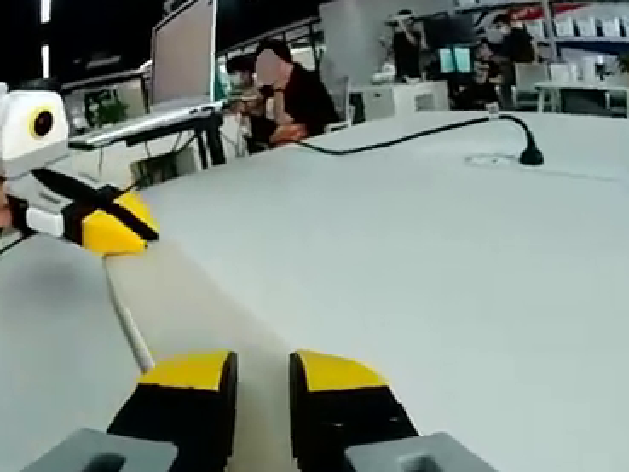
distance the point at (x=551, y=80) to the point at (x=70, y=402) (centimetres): 336
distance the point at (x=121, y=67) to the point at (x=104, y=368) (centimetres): 587
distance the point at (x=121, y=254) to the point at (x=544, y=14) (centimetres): 521
